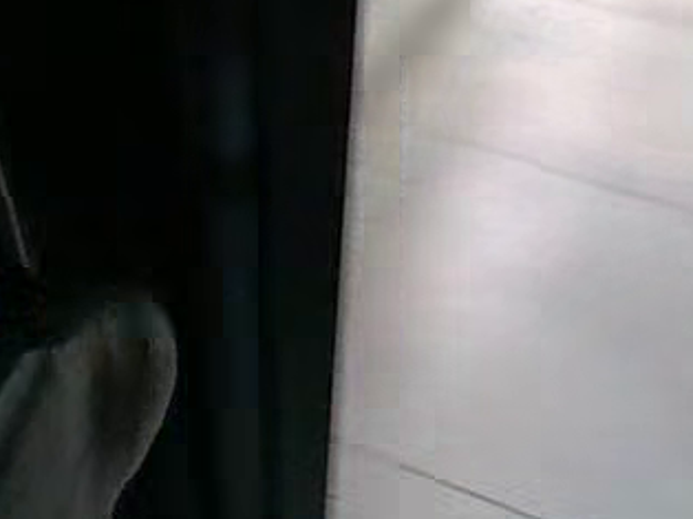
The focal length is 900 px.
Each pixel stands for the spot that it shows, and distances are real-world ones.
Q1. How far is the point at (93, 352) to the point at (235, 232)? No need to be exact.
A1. The distance is about 4 centimetres.

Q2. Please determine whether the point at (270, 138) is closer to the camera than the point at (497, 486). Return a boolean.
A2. True

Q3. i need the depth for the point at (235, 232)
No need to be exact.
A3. Roughly 12 centimetres.

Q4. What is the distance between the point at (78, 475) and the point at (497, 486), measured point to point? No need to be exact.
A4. approx 85 centimetres

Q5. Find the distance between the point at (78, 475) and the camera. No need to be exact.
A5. Maybe 8 centimetres.

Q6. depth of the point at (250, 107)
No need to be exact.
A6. Somewhere near 11 centimetres.

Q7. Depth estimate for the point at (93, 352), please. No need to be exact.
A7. About 8 centimetres.

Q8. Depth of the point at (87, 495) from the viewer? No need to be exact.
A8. It's roughly 8 centimetres from the lens.

